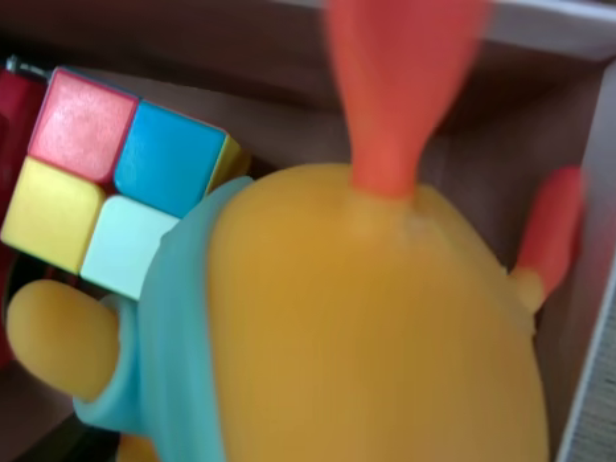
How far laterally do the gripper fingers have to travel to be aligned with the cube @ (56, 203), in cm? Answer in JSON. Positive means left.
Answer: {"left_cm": 5.2}
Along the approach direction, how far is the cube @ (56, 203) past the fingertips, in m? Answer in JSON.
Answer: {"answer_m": 0.032}
